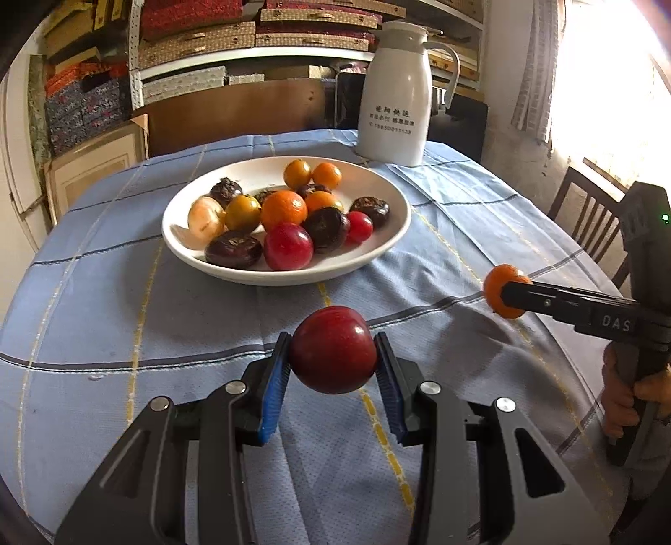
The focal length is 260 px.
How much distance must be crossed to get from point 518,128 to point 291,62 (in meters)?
1.226

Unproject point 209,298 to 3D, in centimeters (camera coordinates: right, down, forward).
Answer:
(-9.8, 1.8, 19.1)

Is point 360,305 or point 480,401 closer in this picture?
point 480,401

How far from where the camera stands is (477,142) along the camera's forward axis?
1233 millimetres

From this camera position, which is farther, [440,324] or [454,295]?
[454,295]

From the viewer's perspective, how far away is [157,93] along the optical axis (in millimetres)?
726

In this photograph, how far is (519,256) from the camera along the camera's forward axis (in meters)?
0.263

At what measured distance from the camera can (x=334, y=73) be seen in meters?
1.006

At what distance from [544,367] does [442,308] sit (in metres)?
0.110

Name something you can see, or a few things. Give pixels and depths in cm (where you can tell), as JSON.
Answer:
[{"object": "white bowl", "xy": [385, 247], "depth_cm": 18.9}, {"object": "wooden chair", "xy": [595, 218]}, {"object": "blue checked tablecloth", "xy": [105, 301]}, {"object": "dark red plum", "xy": [333, 349], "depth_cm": 9.6}, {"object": "white thermos jug", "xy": [396, 94], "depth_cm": 36.1}]

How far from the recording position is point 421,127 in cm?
40.2

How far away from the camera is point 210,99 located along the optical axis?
2.700ft

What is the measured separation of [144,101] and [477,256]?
1.341m

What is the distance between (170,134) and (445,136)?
1.505 m

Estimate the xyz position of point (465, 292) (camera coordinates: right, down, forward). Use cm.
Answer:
(12.2, 1.5, 21.4)

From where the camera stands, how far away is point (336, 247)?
8.38 inches

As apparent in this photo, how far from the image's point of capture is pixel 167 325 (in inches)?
6.62
